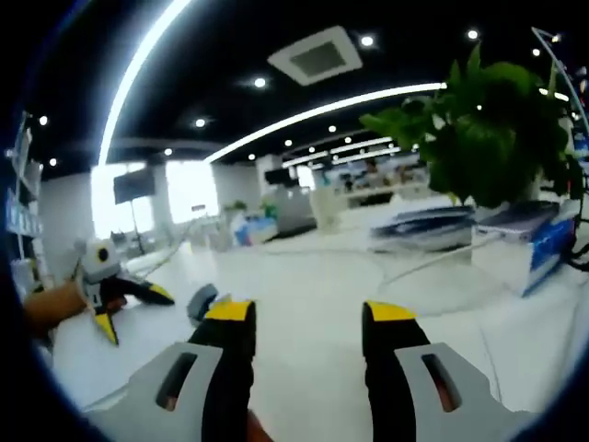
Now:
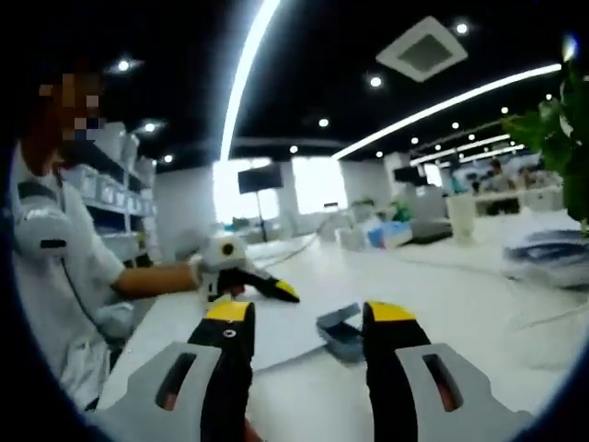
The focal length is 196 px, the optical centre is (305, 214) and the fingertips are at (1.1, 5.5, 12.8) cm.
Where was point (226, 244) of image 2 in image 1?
[101, 249]
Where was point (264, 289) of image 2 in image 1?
[144, 297]
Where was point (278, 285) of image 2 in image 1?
[152, 289]
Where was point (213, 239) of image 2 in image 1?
[89, 245]
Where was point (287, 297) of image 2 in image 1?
[163, 301]
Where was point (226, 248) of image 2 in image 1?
[102, 253]
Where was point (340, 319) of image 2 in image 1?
[204, 304]
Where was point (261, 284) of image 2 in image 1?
[139, 292]
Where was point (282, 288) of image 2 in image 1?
[156, 291]
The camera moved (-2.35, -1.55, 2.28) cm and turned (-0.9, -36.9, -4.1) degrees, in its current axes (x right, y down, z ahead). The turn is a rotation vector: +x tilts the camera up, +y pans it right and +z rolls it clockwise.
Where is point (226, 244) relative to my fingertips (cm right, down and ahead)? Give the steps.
Same point in image 1: (101, 249)
Lens distortion: too large to triangulate
Estimated depth ≈ 30.4 cm
Right of the camera ≈ -13.0 cm
Down from the camera ≈ 5.0 cm
Offset = (right, down, depth) − fingertips = (-13.0, 5.0, 30.4) − (1.1, 5.5, 12.8) = (-14.1, -0.5, 17.6) cm
Would the fingertips close on that exact spot? no
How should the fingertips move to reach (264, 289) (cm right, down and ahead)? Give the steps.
Same point in image 1: (144, 297)
Lens distortion: too large to triangulate
Estimated depth ≈ 30.3 cm
Right of the camera ≈ -6.7 cm
Down from the camera ≈ 12.5 cm
Offset = (right, down, depth) − fingertips = (-6.7, 12.5, 30.3) − (1.1, 5.5, 12.8) = (-7.8, 7.0, 17.5) cm
Would the fingertips close on that exact spot? no
